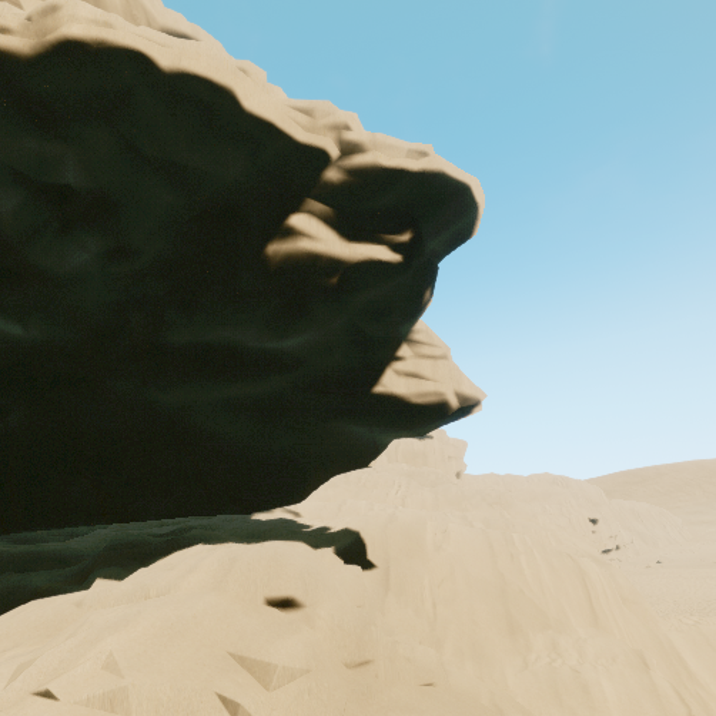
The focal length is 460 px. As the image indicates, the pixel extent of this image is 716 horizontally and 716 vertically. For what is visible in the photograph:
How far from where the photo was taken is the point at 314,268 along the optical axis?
859 centimetres

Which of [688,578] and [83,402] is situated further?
[688,578]

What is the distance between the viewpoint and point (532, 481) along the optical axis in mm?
79482

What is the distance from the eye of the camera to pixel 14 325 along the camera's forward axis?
880 cm

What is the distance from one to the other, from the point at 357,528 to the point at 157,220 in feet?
28.8

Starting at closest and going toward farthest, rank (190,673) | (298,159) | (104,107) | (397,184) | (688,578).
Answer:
(190,673) < (104,107) < (298,159) < (397,184) < (688,578)

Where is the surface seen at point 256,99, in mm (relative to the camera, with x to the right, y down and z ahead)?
(-1721, -4380, 7495)

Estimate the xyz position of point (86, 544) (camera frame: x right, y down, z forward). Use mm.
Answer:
(-8415, 5724, 14206)

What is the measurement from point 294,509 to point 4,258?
1783 centimetres

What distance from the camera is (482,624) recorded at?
37.5ft

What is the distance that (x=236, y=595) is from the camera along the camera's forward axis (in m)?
6.26

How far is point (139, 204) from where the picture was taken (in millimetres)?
7887

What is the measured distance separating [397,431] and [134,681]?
786 centimetres

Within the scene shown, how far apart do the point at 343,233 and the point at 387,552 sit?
27.2 ft

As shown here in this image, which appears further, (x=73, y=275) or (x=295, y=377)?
(x=295, y=377)

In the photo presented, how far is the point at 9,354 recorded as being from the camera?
9.16m

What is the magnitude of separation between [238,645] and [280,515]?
1751 cm

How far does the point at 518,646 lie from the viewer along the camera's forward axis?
1097 centimetres

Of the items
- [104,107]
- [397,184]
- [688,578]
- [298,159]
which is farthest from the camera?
[688,578]

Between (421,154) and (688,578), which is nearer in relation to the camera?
(421,154)

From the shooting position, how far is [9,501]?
9.66m

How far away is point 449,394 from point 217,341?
17.5 ft

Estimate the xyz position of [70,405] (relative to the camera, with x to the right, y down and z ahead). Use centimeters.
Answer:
(-607, 99, 957)
